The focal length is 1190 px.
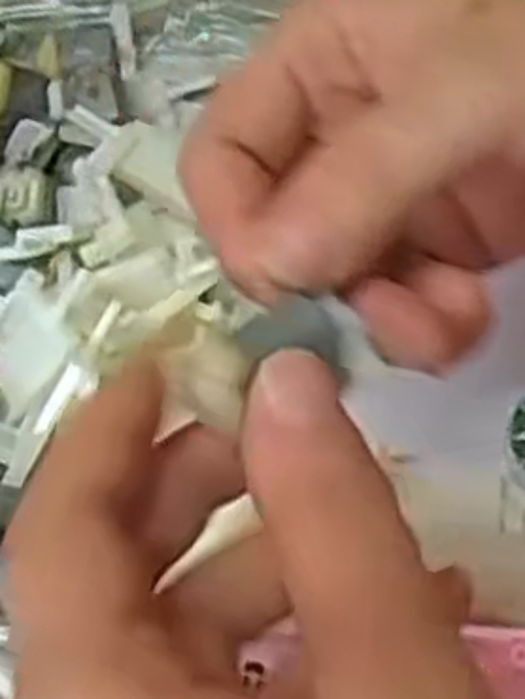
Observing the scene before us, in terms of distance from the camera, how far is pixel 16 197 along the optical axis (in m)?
0.379

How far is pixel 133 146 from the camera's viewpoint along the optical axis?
383 millimetres

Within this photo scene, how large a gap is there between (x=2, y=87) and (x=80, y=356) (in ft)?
0.382

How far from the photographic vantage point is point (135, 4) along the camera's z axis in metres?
0.434

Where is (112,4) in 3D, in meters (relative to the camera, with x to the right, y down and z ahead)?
(-0.056, -0.128, 0.433)

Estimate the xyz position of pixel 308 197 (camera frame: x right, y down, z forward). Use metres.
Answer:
(0.009, -0.028, 0.219)

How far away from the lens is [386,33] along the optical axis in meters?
0.243

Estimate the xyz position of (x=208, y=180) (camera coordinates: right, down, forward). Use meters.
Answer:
(-0.011, -0.034, 0.239)

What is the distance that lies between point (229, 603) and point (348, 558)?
0.184ft

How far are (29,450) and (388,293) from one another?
0.158 metres

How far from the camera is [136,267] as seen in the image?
35.8cm

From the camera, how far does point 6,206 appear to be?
377 millimetres

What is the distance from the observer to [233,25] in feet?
1.415

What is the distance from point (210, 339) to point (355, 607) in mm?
57

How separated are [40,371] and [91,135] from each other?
0.095m

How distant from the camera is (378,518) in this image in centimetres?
18.2

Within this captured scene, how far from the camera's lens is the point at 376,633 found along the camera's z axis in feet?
0.570
